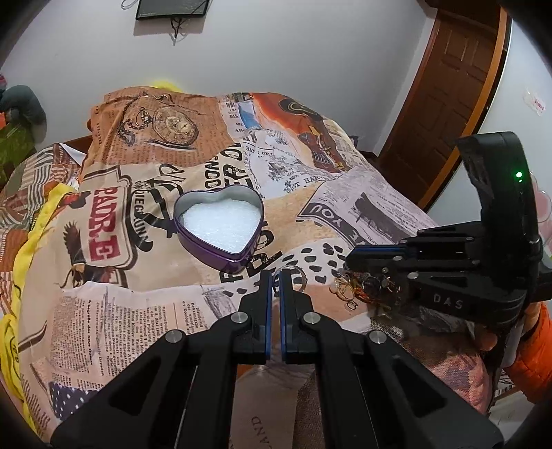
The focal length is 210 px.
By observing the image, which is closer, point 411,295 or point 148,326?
point 411,295

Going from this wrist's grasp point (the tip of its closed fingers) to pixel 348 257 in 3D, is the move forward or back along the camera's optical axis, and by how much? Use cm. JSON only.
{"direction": "forward", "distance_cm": 3.9}

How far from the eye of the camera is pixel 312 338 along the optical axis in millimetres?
72

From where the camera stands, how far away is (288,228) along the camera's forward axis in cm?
24.3

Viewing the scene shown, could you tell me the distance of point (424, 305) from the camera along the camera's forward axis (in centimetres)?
9.1

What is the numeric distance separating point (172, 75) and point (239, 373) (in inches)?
54.84

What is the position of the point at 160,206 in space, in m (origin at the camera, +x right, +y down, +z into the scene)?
(-0.143, -0.020, 0.231)

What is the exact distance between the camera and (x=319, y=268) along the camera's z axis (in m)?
0.184

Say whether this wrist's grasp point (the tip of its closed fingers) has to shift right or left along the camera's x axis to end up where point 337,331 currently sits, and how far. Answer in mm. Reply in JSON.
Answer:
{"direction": "right", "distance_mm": 23}

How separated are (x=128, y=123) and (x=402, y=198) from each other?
1.992ft

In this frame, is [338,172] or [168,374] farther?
[338,172]

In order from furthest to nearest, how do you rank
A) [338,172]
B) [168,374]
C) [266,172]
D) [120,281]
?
[338,172]
[266,172]
[120,281]
[168,374]

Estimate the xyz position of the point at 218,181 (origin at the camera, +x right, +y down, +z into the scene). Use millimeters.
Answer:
(-82, -58, 287)

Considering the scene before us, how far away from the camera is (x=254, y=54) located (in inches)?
39.91

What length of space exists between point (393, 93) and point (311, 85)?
0.954 m

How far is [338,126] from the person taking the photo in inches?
26.49

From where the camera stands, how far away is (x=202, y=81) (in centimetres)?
103.0

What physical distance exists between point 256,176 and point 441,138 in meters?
1.875

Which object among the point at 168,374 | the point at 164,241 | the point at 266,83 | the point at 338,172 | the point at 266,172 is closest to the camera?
the point at 168,374

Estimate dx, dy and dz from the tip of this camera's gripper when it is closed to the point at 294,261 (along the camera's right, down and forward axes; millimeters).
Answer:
(17, 1, 58)

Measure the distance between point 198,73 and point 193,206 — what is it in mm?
1214

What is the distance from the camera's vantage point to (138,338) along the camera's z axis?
127 mm

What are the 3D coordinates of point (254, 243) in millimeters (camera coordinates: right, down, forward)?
(-23, 21, 213)

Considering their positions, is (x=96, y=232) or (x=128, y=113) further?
(x=128, y=113)

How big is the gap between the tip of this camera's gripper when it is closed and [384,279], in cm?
8.4

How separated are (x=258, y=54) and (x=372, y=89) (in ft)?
3.559

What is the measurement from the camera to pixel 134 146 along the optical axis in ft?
1.170
